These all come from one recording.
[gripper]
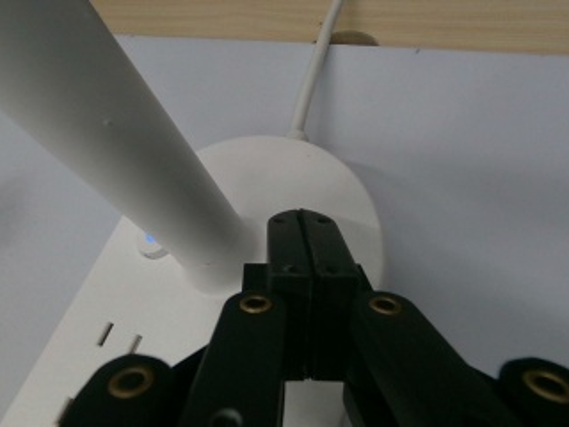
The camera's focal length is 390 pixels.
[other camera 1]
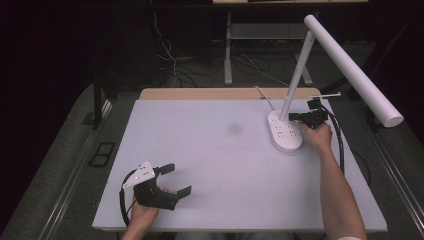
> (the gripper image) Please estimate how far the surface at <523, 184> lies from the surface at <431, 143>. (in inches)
1.4 in
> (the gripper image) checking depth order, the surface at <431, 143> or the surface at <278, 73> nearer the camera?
the surface at <431, 143>
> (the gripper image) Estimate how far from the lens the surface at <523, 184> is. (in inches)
5.6 in
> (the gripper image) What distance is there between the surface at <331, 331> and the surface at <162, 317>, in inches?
2.7 in
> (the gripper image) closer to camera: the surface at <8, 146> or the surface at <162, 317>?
the surface at <162, 317>
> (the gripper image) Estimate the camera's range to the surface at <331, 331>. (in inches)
2.9 in
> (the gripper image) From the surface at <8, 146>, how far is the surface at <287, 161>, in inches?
8.6 in
